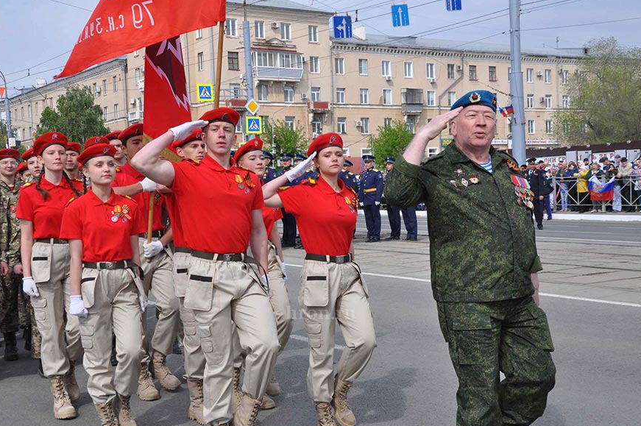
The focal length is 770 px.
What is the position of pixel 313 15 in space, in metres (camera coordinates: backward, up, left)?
(-69.92, 17.98, 0.60)

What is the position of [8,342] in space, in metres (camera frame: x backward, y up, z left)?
(-8.25, -1.39, 3.35)

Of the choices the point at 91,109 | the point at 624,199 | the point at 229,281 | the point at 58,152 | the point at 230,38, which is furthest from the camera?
the point at 230,38

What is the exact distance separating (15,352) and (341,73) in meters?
65.4

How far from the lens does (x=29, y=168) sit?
708 centimetres

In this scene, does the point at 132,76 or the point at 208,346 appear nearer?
the point at 208,346

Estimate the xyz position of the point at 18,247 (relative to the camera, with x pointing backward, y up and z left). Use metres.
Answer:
(-7.74, -0.35, 3.03)

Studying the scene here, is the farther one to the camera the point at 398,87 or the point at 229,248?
the point at 398,87

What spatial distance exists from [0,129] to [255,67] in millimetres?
21321

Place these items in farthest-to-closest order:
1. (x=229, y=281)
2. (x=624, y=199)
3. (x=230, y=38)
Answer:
(x=230, y=38) → (x=624, y=199) → (x=229, y=281)

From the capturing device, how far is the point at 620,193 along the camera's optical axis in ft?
86.6

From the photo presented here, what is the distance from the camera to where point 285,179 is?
5.99 metres

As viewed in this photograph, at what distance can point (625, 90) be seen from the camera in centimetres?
5792

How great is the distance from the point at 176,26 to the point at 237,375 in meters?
2.80

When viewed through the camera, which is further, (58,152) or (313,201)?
(58,152)

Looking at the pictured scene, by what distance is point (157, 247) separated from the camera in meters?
6.47

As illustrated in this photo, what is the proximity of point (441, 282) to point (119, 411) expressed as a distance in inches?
107

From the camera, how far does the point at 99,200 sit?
5759 mm

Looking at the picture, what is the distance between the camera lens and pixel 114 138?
7.41 metres

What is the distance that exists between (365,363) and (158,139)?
209 cm

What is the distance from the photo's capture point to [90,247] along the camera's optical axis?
5.65 meters

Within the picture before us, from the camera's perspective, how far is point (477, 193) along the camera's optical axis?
4.09 m

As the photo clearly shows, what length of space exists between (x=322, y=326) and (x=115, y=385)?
5.06ft
